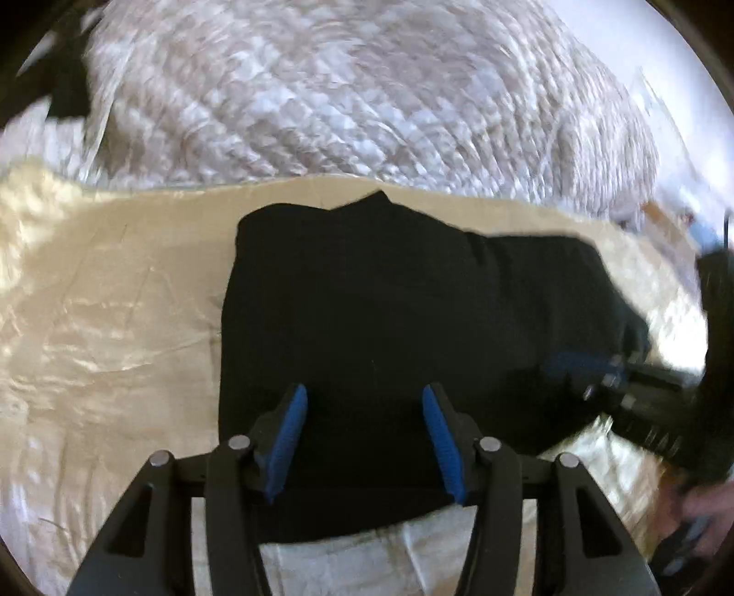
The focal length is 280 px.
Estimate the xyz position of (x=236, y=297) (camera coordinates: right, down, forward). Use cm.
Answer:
(-7.4, -0.9, 15.3)

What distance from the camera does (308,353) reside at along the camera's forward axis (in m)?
0.13

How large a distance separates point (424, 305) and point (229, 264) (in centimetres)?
14.1

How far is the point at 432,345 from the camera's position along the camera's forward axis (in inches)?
5.88

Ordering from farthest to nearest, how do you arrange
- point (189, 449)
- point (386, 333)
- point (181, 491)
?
point (386, 333) → point (189, 449) → point (181, 491)

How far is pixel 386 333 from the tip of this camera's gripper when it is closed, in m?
0.03

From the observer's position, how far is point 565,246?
25.9 cm

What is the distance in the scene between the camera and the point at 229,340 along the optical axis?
0.452ft

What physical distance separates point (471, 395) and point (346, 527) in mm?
90

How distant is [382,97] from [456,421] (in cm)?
42.4

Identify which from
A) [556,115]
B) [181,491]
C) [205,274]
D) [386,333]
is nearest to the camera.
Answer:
[181,491]

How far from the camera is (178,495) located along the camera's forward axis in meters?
0.05

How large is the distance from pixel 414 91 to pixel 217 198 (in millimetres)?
320

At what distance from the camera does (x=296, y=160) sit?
355 millimetres

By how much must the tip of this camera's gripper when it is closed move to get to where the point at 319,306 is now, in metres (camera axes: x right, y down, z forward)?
(-0.023, -0.039, 0.021)

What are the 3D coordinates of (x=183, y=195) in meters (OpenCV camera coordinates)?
(-0.195, -0.128, 0.240)

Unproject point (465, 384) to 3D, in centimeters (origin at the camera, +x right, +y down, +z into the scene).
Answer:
(5.4, 3.8, 13.9)

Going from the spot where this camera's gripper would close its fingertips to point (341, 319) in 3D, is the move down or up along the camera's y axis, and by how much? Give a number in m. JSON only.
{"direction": "up", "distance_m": 0.032}

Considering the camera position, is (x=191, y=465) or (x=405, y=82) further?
(x=405, y=82)

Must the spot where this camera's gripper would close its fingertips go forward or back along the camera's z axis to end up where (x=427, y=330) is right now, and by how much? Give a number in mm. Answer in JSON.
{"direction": "forward", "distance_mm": 25}

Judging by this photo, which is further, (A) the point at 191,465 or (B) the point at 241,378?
(B) the point at 241,378

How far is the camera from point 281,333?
0.14m

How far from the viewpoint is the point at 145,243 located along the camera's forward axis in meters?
0.18

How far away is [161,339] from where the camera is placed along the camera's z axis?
0.449 feet

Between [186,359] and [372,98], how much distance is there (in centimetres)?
40.3

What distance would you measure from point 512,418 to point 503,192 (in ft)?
1.56

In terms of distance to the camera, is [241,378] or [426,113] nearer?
[241,378]
